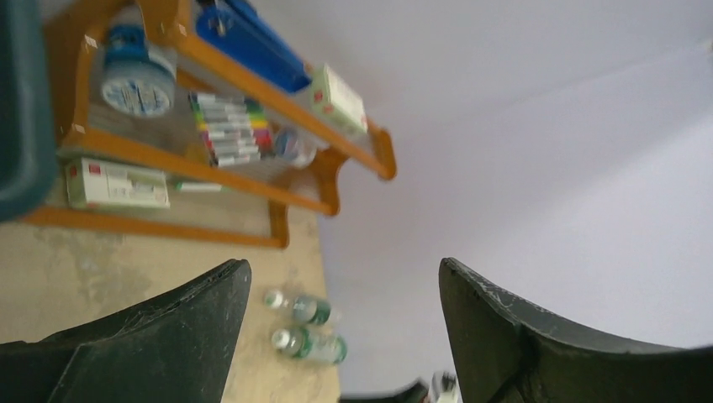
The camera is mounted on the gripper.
Seen from the wrist camera, is moving the rack at column 75, row 31 toward the green-labelled bottle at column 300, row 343 a move to the right or to the left?
Right
Depth relative to the camera, the rack at column 75, row 31 vs the green-labelled bottle: closer or farther?
Closer
Does the green-labelled bottle measure less than 38mm in width? Reply YES or NO.
NO
